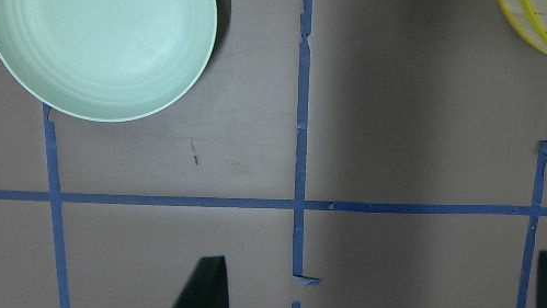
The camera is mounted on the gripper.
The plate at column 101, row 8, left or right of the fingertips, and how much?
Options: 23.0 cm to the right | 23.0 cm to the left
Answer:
23.0 cm to the left
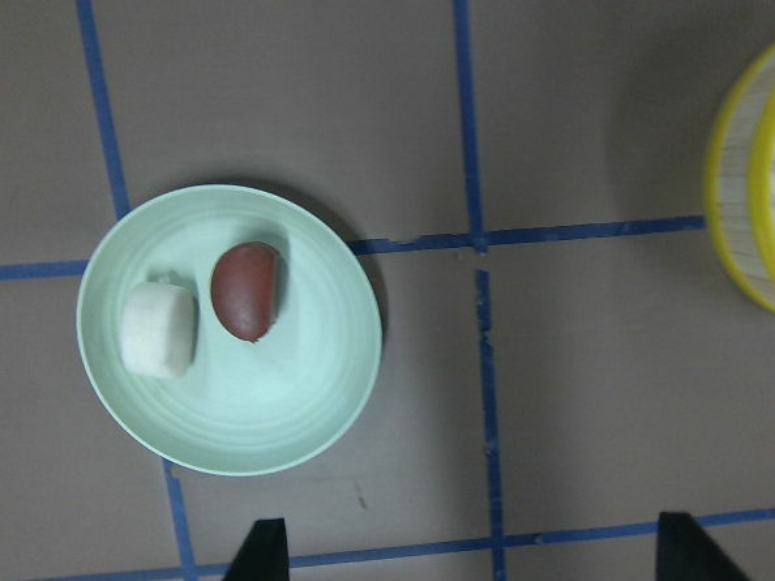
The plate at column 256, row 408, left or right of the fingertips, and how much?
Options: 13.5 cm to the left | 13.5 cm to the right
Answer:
13.5 cm to the left
